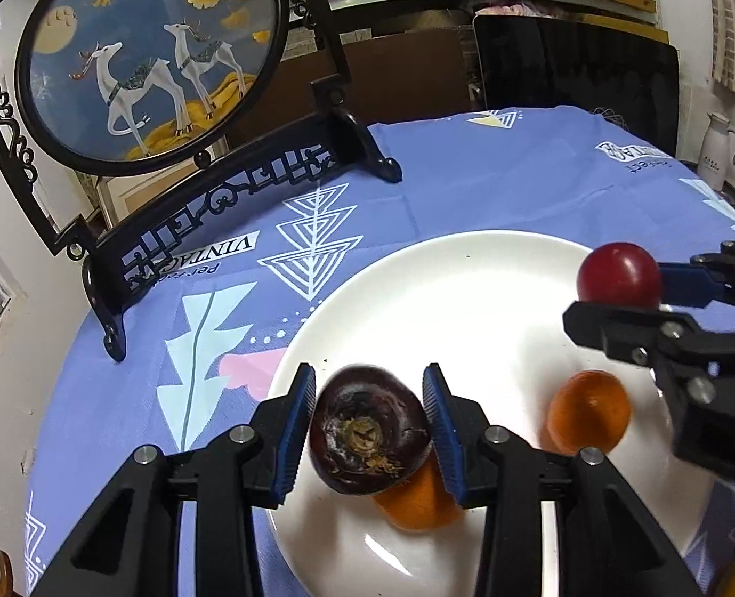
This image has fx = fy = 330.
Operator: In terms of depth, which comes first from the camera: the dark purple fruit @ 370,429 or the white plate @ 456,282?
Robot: dark purple fruit
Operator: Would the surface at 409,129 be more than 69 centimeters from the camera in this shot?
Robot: no
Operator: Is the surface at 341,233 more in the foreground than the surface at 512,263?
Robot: no
